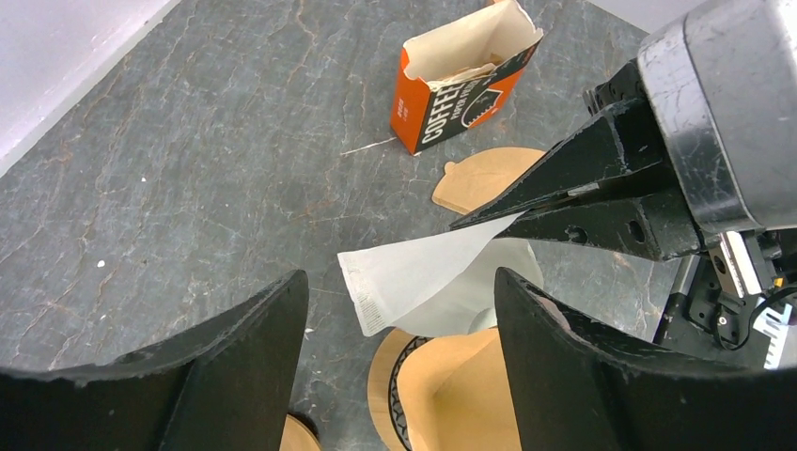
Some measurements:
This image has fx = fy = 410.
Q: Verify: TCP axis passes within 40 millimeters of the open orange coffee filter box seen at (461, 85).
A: no
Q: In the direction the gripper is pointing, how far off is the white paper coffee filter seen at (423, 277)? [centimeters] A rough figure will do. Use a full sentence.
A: The forward offset of the white paper coffee filter seen at (423, 277) from the gripper's fingertips along the gripper's axis is 2 centimeters.
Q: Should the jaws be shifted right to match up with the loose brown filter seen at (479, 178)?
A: yes
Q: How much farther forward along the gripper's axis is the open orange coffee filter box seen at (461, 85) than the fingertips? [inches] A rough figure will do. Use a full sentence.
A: For the fingertips to be even with the open orange coffee filter box seen at (461, 85), the arm must advance 10 inches.
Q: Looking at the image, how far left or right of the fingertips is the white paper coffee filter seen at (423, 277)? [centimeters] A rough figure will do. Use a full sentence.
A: For the fingers to line up with the white paper coffee filter seen at (423, 277), the hand should shift 1 centimeter to the right.
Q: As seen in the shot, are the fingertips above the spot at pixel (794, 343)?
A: Yes.
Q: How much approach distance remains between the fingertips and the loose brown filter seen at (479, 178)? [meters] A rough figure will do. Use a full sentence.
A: Along the gripper's pointing direction, the loose brown filter seen at (479, 178) lies ahead of the fingertips by 0.27 meters.
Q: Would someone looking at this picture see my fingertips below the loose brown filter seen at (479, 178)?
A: Yes.
